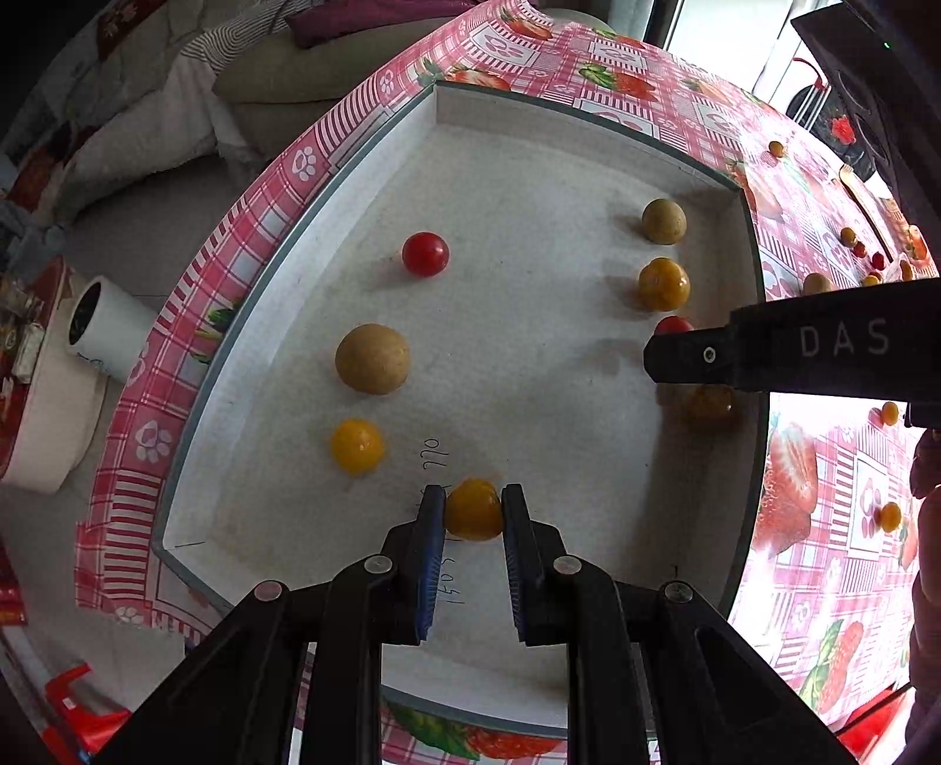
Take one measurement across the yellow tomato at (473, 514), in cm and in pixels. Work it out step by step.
Actual span ≈ 2.1 cm
Edges: (473, 478), (473, 541)
Span in pixels = 541 - 478 = 63 px
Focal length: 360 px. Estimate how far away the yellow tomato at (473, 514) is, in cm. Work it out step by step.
Distance = focal length * actual span / span in pixels = 360 * 2.1 / 63 = 12.0 cm
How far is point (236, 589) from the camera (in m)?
0.10
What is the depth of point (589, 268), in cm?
16.1
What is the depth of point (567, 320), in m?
0.15
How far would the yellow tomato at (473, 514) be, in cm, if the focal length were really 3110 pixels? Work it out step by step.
Distance = focal length * actual span / span in pixels = 3110 * 2.1 / 63 = 103.7 cm
